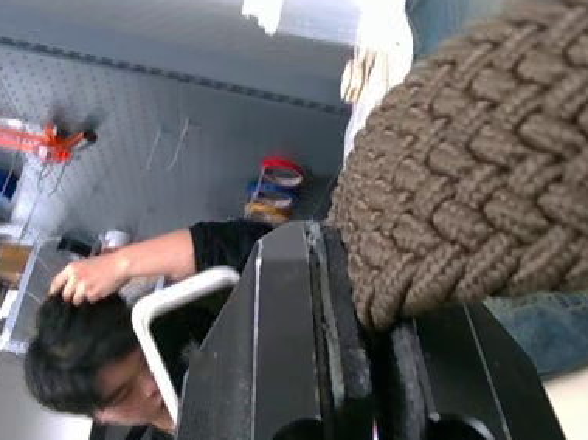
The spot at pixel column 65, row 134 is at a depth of 1137 millimeters.
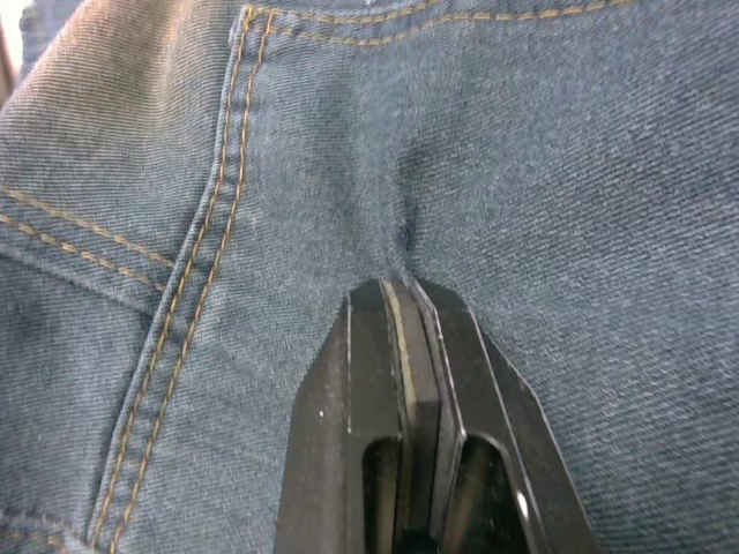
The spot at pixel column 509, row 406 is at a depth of 61 millimeters.
